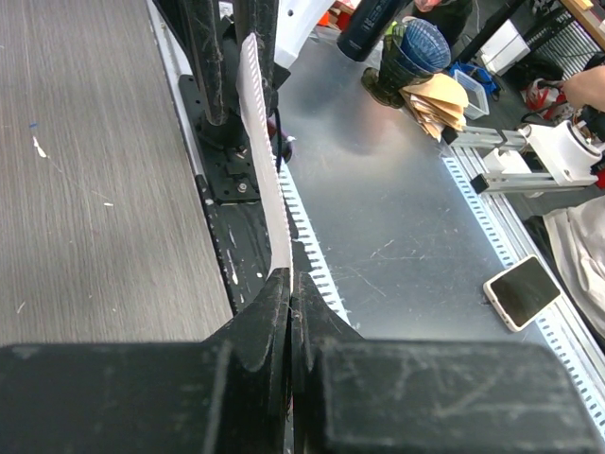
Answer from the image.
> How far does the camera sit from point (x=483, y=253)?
around 655 mm
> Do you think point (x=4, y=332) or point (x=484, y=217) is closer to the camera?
point (x=4, y=332)
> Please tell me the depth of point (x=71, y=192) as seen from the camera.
around 395 mm
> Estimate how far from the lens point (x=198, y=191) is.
around 468 mm
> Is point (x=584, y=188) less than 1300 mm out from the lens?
yes
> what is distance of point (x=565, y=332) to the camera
around 649 mm
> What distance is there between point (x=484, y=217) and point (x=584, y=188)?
around 433 mm
